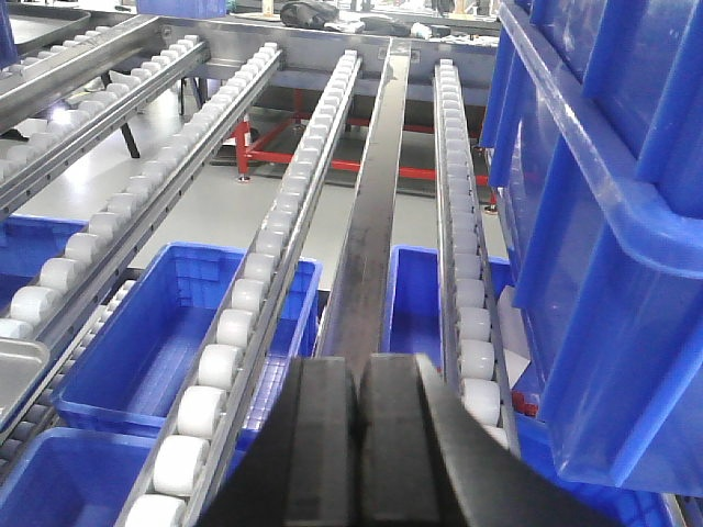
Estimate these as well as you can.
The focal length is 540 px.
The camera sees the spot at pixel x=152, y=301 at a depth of 98 centimeters.
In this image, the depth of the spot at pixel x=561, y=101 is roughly 30 centimeters.
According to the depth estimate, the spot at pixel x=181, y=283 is 108 centimeters from the camera.
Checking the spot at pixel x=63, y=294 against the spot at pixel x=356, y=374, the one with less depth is the spot at pixel x=356, y=374.
